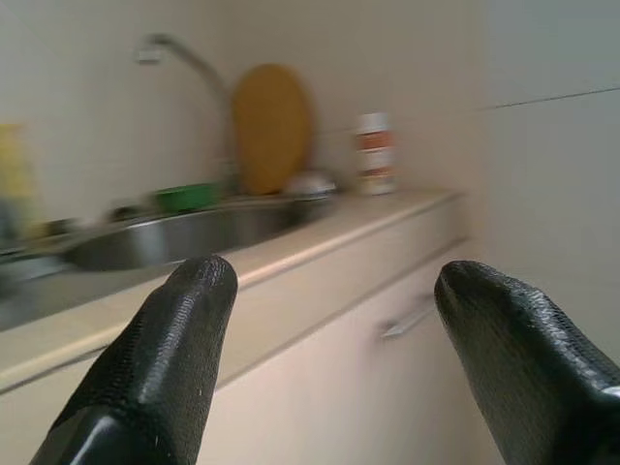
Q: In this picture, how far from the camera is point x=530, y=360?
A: 0.063 m.
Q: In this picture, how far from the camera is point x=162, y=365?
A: 0.059 m.
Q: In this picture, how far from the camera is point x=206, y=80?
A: 0.896 m.
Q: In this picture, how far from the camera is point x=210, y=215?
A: 0.787 m.
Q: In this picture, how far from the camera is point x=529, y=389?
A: 0.064 m.
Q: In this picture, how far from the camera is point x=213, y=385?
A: 0.087 m.
